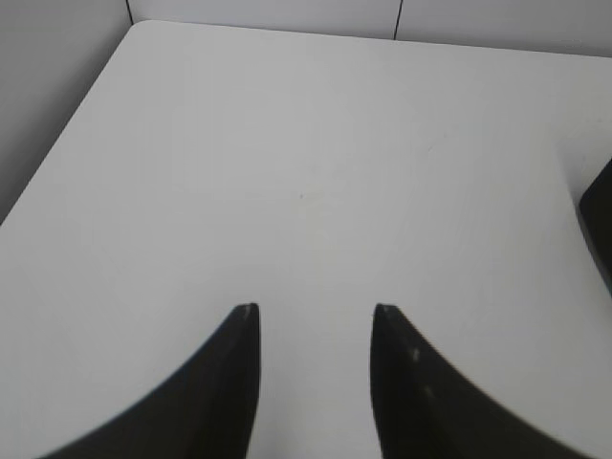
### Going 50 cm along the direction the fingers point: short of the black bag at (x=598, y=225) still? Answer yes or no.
no

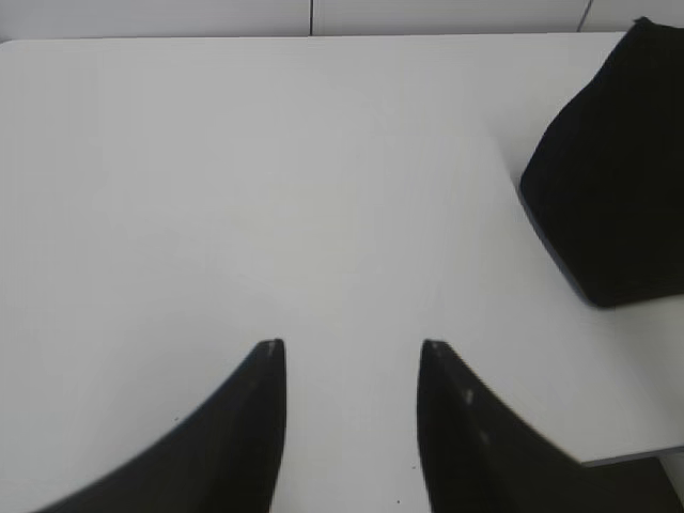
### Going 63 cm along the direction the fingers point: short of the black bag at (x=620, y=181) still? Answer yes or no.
no

